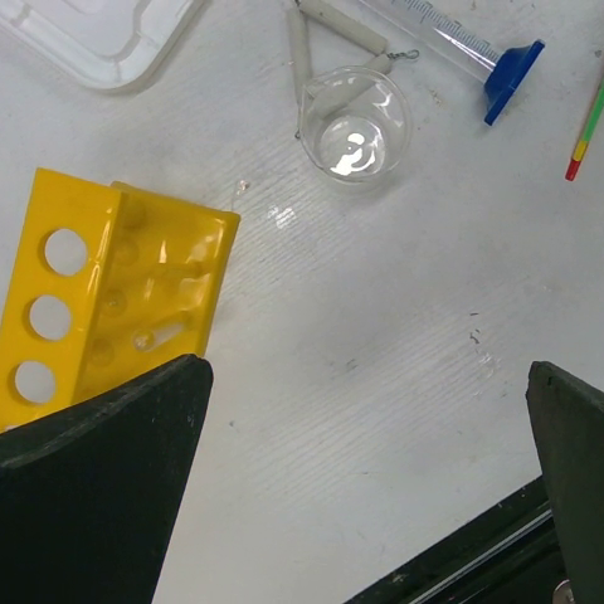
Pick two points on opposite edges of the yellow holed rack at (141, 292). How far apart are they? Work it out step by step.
True size ≈ 11.3 cm
Edges: (7, 299), (205, 347)
Size in the image = √((205 − 7)² + (347 − 299)²) = 204 px
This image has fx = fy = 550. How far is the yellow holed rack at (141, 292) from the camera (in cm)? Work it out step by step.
Depth = focal length × true size / size in the image = 550 × 11.3 / 204 = 30.5 cm
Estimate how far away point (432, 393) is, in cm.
36.5
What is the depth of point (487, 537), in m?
0.39
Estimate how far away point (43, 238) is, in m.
0.25
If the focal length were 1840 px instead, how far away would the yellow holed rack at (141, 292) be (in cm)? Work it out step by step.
Depth = focal length × true size / size in the image = 1840 × 11.3 / 204 = 101.9 cm
